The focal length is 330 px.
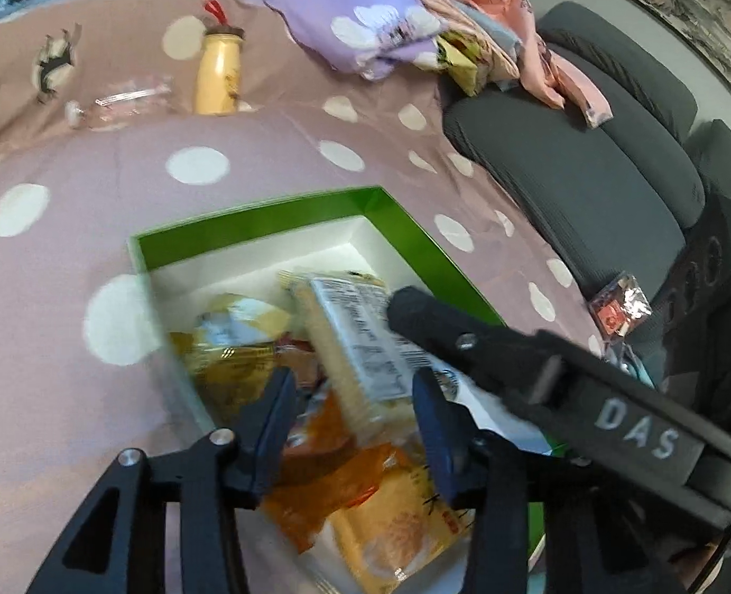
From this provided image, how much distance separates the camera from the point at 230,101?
0.36 meters

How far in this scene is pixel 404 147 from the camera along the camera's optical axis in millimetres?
546

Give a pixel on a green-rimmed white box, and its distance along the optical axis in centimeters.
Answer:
[252, 219], 19.4 centimeters

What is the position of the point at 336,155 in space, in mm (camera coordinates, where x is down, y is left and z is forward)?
(-191, 39, 409)

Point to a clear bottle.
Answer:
[120,102]

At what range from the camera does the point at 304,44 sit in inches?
15.10

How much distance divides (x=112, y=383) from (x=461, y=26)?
734 millimetres

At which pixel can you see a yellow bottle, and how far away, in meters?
[218, 76], 0.333 meters

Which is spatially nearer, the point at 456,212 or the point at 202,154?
the point at 202,154

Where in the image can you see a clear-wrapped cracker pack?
(352,340)

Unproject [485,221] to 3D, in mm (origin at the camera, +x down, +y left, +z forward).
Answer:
(-127, -203, 513)

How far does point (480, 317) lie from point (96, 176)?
0.38 metres

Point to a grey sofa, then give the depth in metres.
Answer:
(595, 176), 0.552 metres

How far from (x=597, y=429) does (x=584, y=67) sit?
987 mm

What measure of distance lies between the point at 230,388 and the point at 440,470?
0.12 metres

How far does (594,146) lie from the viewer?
551 millimetres

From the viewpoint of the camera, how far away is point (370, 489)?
139mm

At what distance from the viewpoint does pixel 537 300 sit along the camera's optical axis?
44.4 cm

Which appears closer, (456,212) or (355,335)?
(355,335)

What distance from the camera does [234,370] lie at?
151 mm

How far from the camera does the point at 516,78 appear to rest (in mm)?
540

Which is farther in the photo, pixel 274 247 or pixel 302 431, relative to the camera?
pixel 274 247
